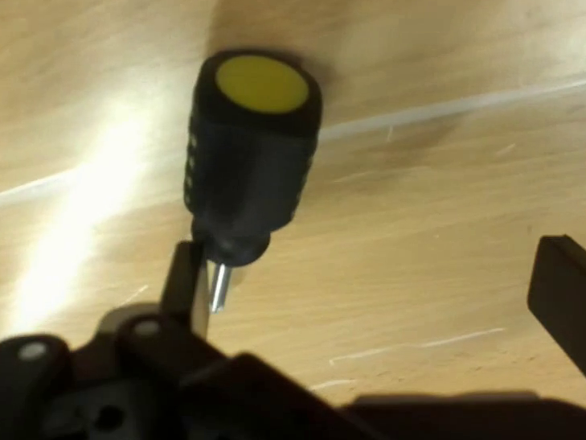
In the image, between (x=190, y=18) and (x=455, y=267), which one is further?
(x=455, y=267)

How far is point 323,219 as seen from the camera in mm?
199

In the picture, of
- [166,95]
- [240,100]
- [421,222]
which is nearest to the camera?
[240,100]

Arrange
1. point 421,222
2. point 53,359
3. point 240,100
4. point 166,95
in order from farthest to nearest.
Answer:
1. point 421,222
2. point 166,95
3. point 240,100
4. point 53,359

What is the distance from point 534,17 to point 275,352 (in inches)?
6.91

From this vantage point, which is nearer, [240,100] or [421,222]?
[240,100]

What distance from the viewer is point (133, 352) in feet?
0.35

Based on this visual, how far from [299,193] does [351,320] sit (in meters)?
0.11

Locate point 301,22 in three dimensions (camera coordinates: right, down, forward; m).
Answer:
(0.002, -0.048, 0.146)

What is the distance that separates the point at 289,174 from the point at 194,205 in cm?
2.7

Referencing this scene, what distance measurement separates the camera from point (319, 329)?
0.823 ft

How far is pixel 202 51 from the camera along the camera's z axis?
15.1cm

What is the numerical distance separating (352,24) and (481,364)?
187 millimetres

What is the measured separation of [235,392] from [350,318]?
0.16 m

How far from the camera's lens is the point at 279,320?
0.24 m

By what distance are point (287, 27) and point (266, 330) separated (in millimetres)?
141

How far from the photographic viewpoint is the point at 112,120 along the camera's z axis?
166 mm

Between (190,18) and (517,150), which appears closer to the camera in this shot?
(190,18)

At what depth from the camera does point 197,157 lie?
142 mm

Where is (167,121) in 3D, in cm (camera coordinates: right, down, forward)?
(-3.6, -2.8, 16.7)

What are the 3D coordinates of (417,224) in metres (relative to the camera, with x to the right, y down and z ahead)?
(0.043, 0.001, 0.202)

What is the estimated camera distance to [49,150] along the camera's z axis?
0.573 ft

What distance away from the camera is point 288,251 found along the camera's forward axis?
21.2 cm
